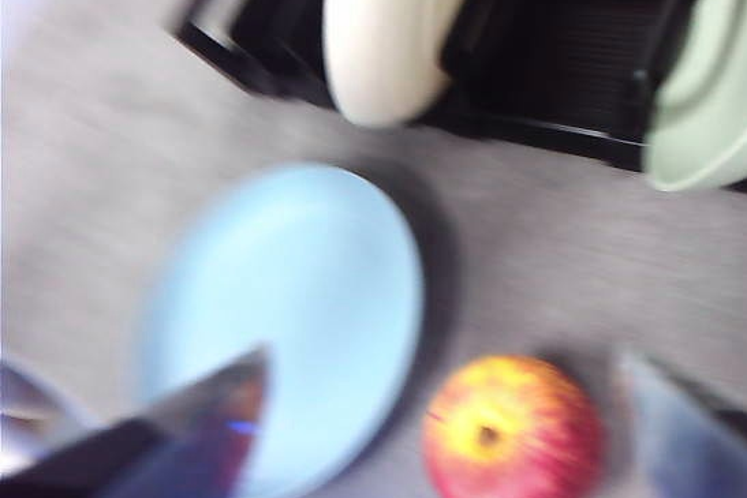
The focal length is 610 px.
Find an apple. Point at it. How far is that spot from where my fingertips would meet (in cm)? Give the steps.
Where the fingertips would meet: at (447, 361), depth ≈ 13.4 cm
Apple: at (512, 444), depth ≈ 23.7 cm
Forward = object depth - fingertip depth = 23.7 - 13.4 = 10.3 cm
Right of the fingertips ≈ 2.5 cm
Down from the fingertips ≈ 5.2 cm
Distance = √(forward² + right² + down²) = √(10.3² + 2.5² + 5.2²) = 11.8 cm
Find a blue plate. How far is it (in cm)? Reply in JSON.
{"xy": [279, 326], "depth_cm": 37.8}
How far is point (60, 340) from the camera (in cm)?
47.0
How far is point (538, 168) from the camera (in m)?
0.345
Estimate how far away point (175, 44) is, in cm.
55.1
